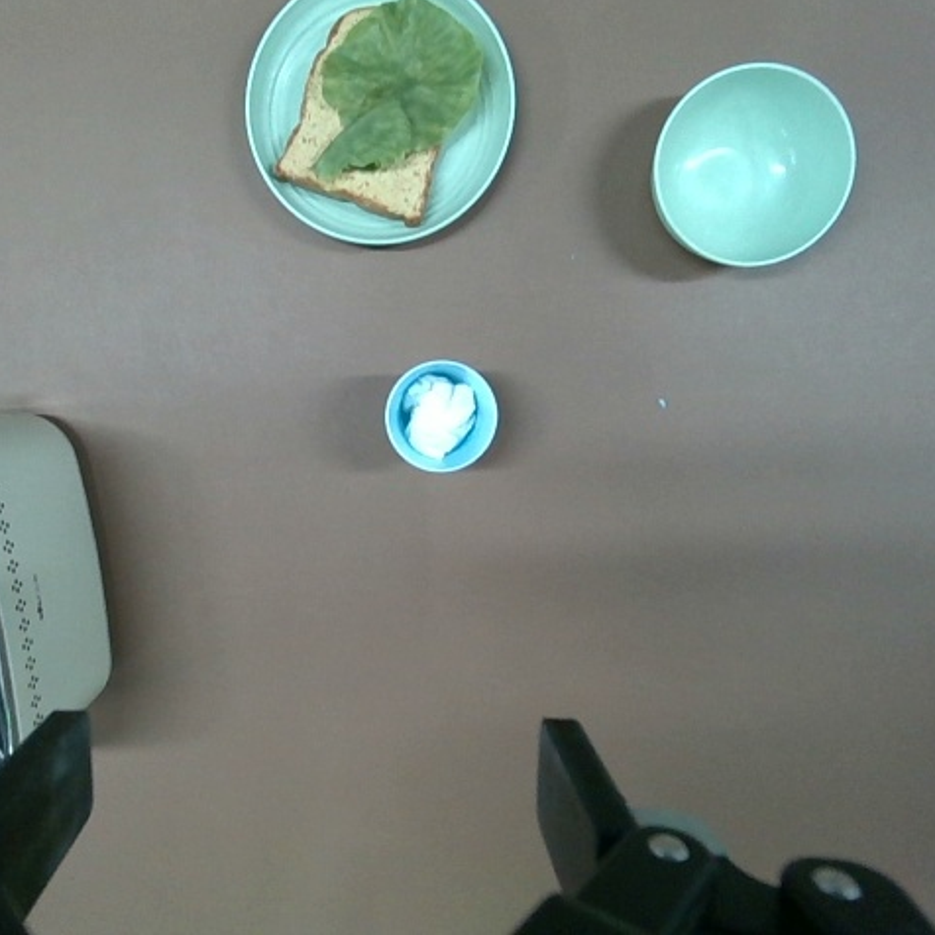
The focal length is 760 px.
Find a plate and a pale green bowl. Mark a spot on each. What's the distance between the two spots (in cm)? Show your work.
Plate: pixel (293, 40), depth ≈ 56.8 cm
Pale green bowl: pixel (757, 148), depth ≈ 55.3 cm
Offset across the image ≈ 35.2 cm
Depth offset = 56.8 - 55.3 = 1.5 cm
Straight-line distance = √(offset across the image² + depth offset²) = √(35.2² + 1.5²) = 35.2 cm
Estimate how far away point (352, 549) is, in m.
0.63
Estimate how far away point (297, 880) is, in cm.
66.8
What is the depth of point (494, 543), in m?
0.62
